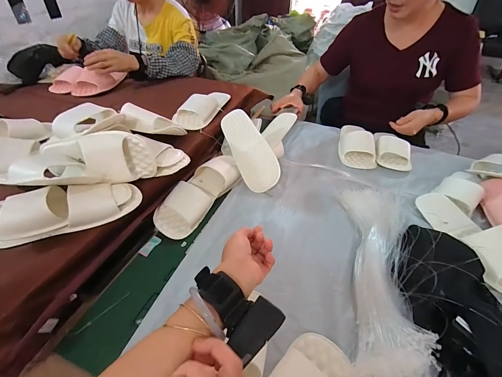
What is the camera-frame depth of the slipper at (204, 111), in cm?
79.6
